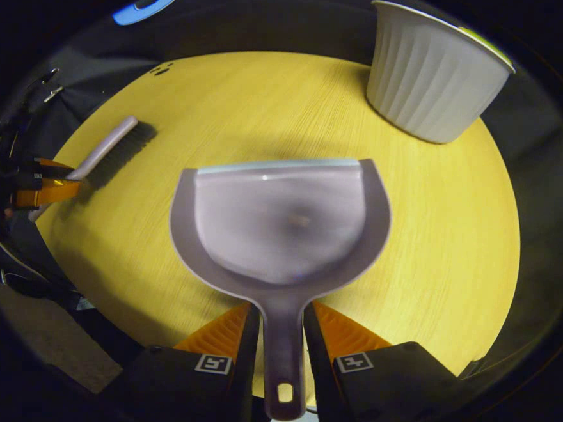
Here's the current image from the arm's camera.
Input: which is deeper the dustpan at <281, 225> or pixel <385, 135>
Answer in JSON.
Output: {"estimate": "pixel <385, 135>"}
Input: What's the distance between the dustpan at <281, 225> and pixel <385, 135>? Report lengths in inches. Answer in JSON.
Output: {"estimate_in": 8.2}
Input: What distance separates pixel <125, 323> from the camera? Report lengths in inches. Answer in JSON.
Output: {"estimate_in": 6.3}
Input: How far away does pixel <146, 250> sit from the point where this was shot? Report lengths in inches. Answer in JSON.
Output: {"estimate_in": 7.7}
